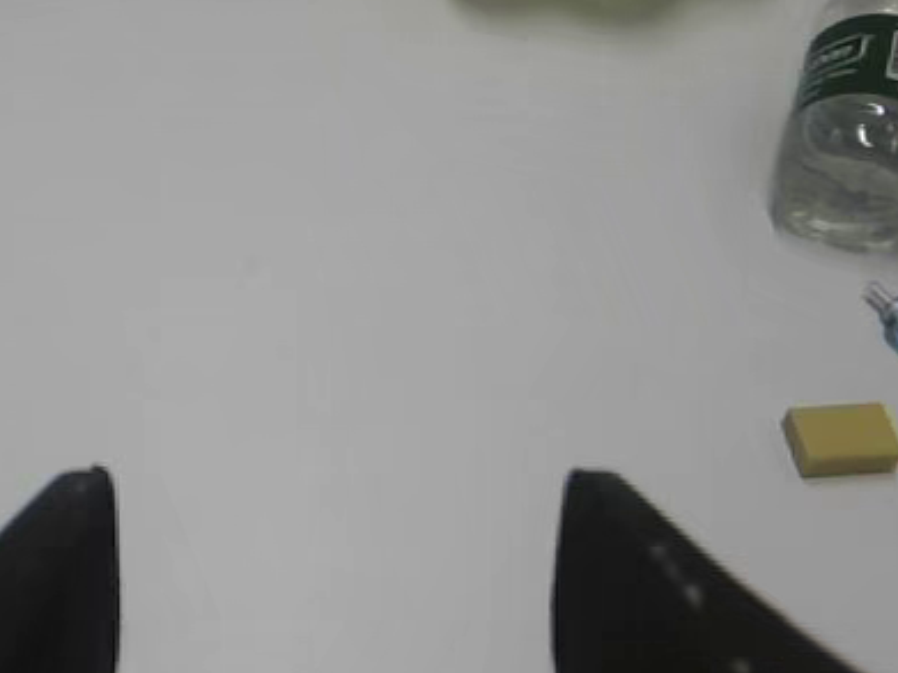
**Question:** Any idea how wide the small yellow block eraser @ column 837, row 439 is?
**Answer:** 2.3 centimetres.

**Question:** Camera distance of the small yellow block eraser @ column 837, row 439?
**Answer:** 38.0 centimetres.

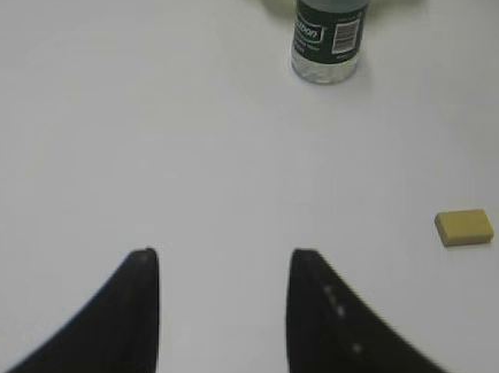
**Question:** Any idea how wide the yellow eraser @ column 460, row 227 is?
**Answer:** 2.2 centimetres.

**Question:** Camera distance of the yellow eraser @ column 460, row 227?
**Answer:** 38.5 centimetres.

